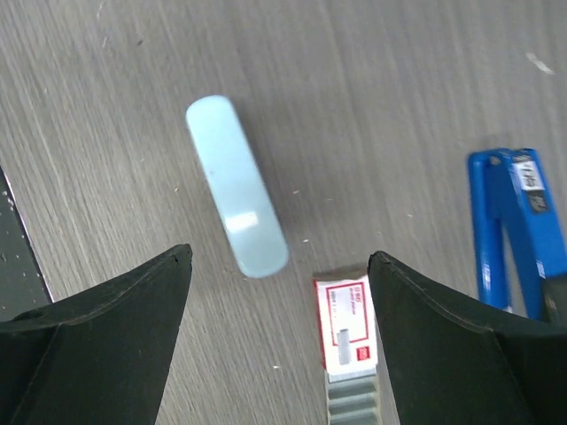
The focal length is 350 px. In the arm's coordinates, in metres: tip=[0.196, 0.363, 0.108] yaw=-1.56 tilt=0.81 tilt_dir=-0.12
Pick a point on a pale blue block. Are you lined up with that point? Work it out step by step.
Pale blue block: at (241, 197)
Going straight down, the gripper lands at: (271, 242)
Gap right in the picture: about -0.015 m
Gap up in the picture: about 0.023 m
Picture right, in the arm's axes = (cos(yaw), sin(yaw)) = (cos(-1.56), sin(-1.56)) = (0.011, -1.000)
Picture up, in the arm's axes = (-sin(yaw), cos(yaw)) = (1.000, 0.011)
Move = gap right * picture right + gap up * picture up = -0.015 * (0.011, -1.000) + 0.023 * (1.000, 0.011) = (0.023, 0.015) m
Goal = tip + move = (0.196, 0.363) + (0.023, 0.015) = (0.219, 0.378) m
Distance to move = sqrt(0.023^2 + 0.015^2) = 0.027 m
Lined up (within 0.02 m)? 0.027 >= 0.02, so no
